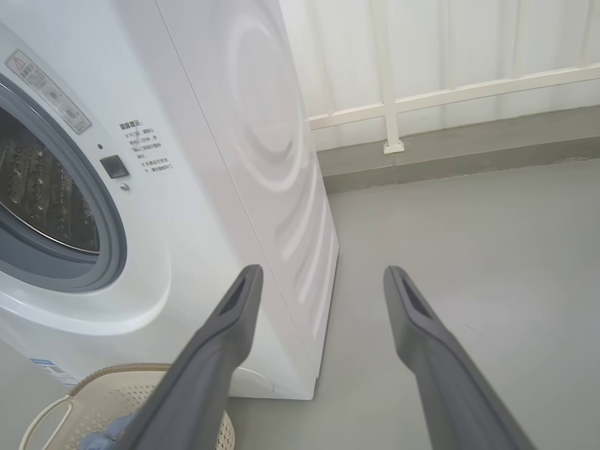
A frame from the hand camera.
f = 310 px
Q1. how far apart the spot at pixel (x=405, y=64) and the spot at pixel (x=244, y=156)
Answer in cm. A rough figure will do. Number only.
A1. 90

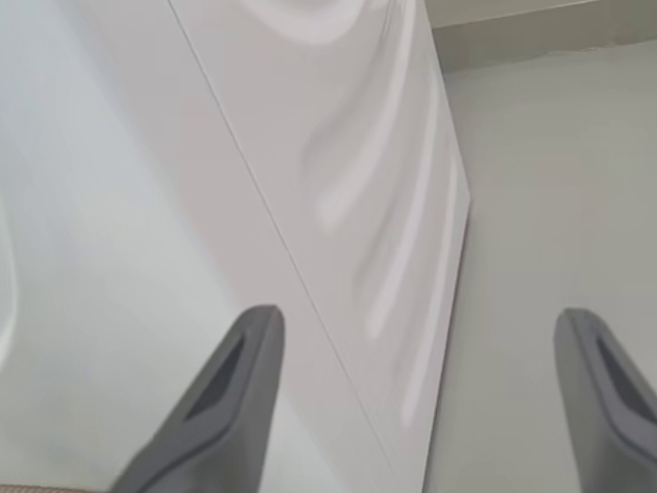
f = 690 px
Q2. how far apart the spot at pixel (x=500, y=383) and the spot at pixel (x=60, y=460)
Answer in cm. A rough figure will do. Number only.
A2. 35

